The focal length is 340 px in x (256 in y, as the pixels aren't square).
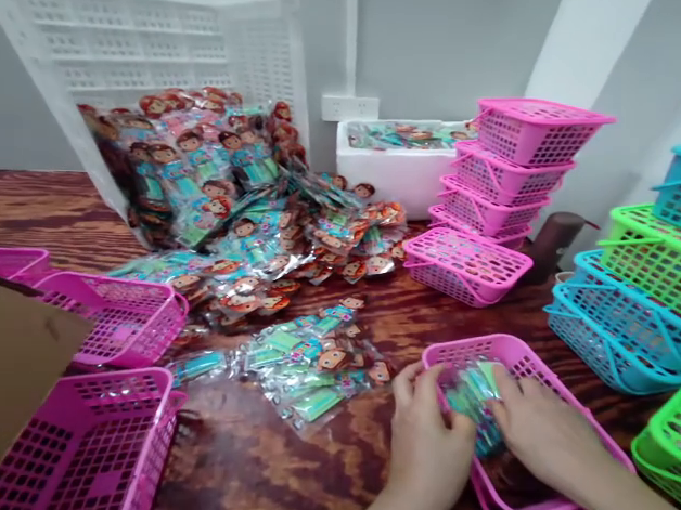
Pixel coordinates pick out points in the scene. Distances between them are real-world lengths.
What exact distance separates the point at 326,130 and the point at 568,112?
31.62 inches

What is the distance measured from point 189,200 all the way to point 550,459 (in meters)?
0.712

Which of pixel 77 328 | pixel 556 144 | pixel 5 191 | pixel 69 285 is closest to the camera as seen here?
pixel 77 328

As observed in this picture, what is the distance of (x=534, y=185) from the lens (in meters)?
0.558

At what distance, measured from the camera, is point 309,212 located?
667 millimetres

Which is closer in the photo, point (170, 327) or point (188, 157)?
point (170, 327)

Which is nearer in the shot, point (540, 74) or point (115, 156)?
point (115, 156)

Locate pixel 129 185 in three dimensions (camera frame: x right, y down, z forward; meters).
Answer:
(-0.371, -0.167, 0.628)

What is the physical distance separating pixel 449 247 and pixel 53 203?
1072 millimetres

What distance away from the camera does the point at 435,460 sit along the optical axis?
0.906ft

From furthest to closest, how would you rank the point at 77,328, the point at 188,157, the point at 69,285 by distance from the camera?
the point at 188,157 > the point at 69,285 > the point at 77,328

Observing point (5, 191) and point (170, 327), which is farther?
point (5, 191)

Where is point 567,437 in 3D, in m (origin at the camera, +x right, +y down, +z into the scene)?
(0.201, 0.214, 0.293)

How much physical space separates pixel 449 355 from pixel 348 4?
3.609 ft

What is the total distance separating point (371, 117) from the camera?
1008mm

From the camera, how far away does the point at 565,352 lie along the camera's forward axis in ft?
1.717

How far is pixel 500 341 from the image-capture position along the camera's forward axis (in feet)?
1.441

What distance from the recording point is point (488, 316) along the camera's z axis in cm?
59.5

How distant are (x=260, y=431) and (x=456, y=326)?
34.5 centimetres

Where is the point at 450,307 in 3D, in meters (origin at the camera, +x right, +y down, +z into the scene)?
(0.203, 0.127, 0.609)

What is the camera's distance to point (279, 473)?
389mm

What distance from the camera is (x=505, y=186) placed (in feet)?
1.846

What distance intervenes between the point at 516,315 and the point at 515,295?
58 mm
